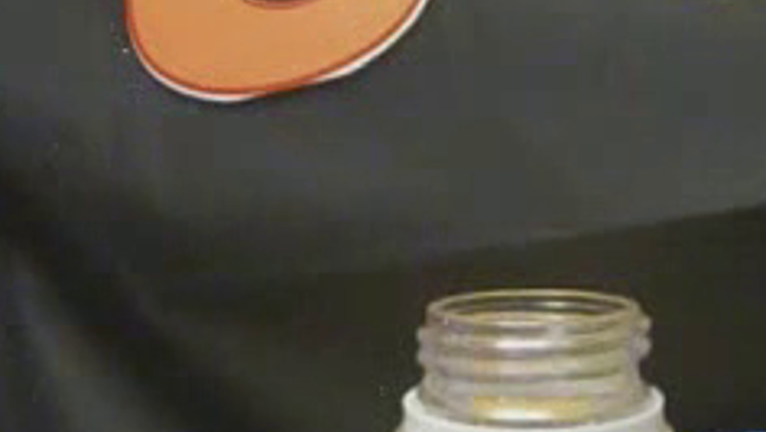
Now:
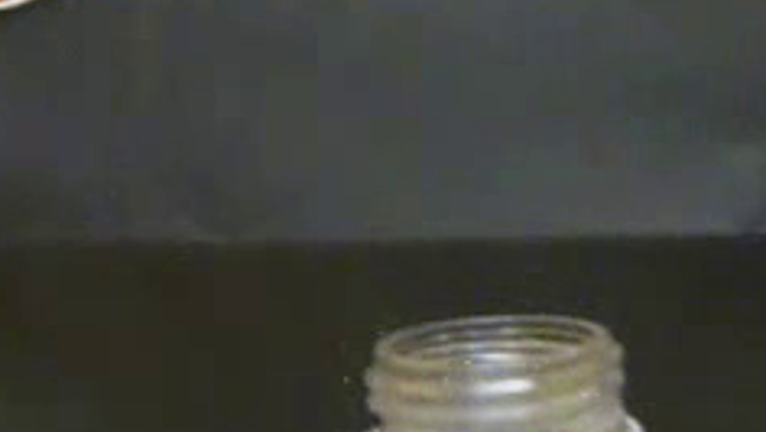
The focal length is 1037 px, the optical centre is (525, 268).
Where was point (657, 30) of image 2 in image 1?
out of view
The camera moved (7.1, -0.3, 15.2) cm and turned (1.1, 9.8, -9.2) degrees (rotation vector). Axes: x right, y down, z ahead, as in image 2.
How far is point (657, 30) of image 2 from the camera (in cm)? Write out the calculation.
In image 1: out of view, so can't triangulate
Depth by eye ≈ 47.4 cm
